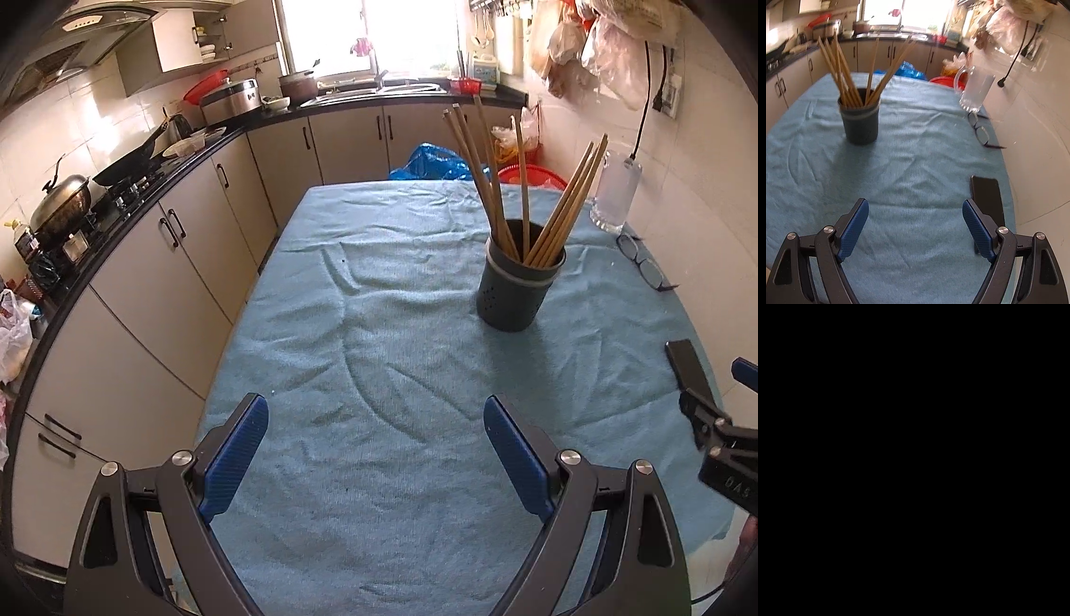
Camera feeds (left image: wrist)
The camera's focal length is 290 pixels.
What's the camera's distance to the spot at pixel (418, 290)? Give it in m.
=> 0.356 m
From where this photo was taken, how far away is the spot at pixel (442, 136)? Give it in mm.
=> 1200 mm
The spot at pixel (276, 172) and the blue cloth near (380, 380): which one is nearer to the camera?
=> the blue cloth near (380, 380)
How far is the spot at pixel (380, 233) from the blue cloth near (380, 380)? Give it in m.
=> 0.247 m
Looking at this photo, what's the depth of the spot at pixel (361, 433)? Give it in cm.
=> 24.8 cm
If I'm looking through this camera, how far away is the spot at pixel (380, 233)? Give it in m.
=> 0.440 m
